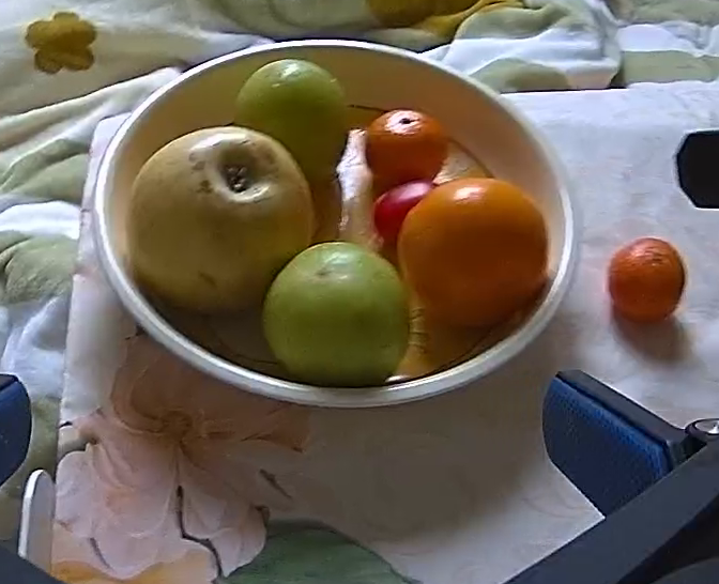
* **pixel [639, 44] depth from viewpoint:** 78.8 centimetres
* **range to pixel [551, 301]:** 28.7 centimetres
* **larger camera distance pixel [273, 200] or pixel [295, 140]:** Pixel [295, 140]
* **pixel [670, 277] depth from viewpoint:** 31.2 centimetres
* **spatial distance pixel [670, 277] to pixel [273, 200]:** 16.5 centimetres
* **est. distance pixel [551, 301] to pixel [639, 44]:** 61.1 centimetres
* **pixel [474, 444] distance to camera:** 28.8 centimetres
